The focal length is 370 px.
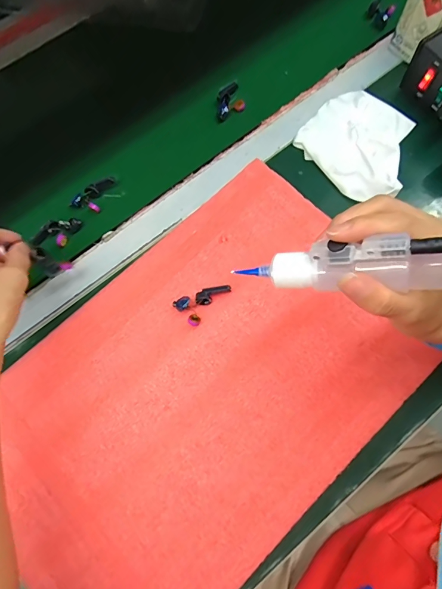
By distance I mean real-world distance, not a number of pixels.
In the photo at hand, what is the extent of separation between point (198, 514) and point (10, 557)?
0.13m

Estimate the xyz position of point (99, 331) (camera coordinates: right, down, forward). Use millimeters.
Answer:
(-116, 35, 358)

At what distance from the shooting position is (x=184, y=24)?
47.2 cm

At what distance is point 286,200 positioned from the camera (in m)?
0.39

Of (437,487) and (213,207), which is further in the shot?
(213,207)

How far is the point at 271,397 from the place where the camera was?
32.9 centimetres

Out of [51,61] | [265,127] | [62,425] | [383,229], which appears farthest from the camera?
[51,61]

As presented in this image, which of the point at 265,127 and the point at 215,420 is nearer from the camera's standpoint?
the point at 215,420

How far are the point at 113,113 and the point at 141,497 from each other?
825 millimetres

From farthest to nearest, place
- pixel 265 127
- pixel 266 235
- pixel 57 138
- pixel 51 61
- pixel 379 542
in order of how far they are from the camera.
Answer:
pixel 57 138, pixel 51 61, pixel 265 127, pixel 266 235, pixel 379 542

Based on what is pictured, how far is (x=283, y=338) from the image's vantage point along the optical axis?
34.5cm

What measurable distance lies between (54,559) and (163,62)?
2.862ft

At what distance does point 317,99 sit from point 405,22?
0.12m

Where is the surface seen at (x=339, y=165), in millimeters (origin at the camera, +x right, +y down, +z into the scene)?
(125, -136, 393)

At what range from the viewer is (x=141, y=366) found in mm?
343

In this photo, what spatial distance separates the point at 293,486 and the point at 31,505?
0.22 m

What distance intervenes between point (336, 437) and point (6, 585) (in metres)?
0.25

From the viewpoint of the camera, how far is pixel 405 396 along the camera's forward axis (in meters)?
0.32

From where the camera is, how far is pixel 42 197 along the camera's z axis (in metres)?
0.87

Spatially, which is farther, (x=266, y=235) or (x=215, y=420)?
(x=266, y=235)

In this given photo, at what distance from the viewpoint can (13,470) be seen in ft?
1.05

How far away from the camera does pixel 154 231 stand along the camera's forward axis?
399 millimetres

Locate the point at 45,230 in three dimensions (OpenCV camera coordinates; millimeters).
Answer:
(-186, -68, 396)
